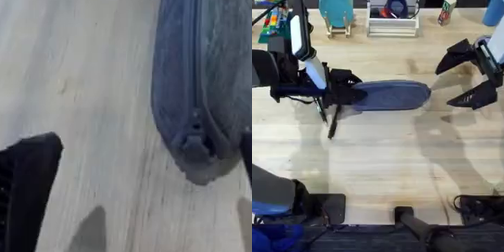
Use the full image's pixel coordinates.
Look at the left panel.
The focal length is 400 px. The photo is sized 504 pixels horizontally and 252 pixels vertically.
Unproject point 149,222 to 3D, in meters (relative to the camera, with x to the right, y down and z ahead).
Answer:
(0.017, 0.068, 0.284)

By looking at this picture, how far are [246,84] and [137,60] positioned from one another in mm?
110

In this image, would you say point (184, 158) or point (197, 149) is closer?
point (197, 149)

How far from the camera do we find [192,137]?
0.817 ft

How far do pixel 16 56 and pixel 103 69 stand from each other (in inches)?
3.27

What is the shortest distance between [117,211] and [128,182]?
2.2 centimetres

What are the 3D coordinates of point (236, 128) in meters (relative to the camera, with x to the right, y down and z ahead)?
(0.072, 0.002, 0.254)

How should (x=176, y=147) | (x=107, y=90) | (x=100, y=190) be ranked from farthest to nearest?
(x=107, y=90) > (x=100, y=190) > (x=176, y=147)

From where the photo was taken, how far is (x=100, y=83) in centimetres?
33.6

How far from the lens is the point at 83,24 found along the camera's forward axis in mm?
365

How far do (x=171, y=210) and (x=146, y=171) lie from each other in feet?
0.111

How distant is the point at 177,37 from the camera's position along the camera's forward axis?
247mm

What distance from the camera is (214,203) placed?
11.04 inches

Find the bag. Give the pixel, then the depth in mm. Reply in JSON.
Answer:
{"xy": [209, 43], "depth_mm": 236}

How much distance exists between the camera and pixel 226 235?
0.271 m

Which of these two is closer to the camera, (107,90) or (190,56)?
(190,56)

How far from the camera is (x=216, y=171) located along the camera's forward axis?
289 mm

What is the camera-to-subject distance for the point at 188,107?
24.5 cm
